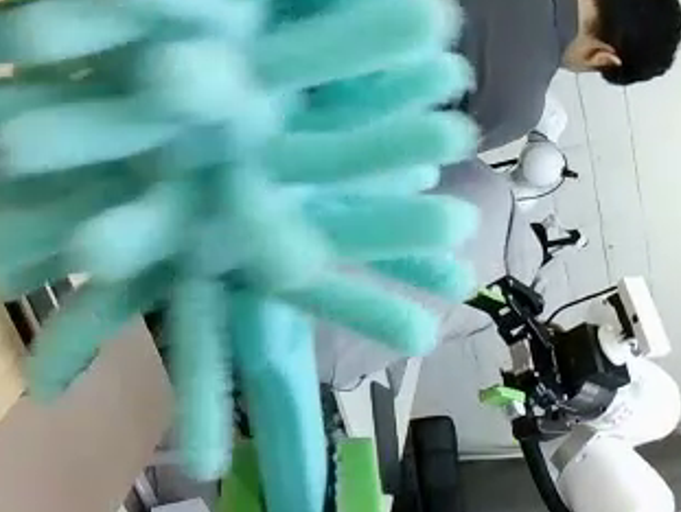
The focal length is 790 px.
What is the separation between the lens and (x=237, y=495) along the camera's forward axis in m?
0.12

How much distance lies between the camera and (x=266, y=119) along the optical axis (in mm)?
95

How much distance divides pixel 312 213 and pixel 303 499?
47mm

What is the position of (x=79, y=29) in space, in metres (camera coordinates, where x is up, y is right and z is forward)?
(0.025, -0.028, 0.081)

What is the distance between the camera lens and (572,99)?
3.25m

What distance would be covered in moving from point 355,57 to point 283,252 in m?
0.03

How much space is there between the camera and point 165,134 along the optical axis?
89 millimetres

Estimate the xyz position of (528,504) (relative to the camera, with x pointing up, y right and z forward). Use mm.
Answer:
(-1241, 959, 3803)

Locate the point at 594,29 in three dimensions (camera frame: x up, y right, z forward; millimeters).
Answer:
(383, 428, 1260)

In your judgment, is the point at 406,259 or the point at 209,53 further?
the point at 406,259

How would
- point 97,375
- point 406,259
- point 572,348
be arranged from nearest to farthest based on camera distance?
point 406,259
point 572,348
point 97,375

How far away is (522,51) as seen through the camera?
1252 millimetres

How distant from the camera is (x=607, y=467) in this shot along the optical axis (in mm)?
761

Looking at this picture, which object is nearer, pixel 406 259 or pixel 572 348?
pixel 406 259

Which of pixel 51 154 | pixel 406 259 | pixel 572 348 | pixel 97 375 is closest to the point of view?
pixel 51 154

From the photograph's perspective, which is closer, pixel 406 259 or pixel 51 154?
pixel 51 154

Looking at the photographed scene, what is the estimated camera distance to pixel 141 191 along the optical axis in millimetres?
94

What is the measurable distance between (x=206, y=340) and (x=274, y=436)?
2.3 cm

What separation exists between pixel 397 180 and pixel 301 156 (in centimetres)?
1.4

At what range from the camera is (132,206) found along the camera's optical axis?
0.302ft

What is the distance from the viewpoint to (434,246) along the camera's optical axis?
0.345 feet

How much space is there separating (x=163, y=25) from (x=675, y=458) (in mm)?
4204

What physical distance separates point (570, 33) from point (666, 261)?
8.318ft
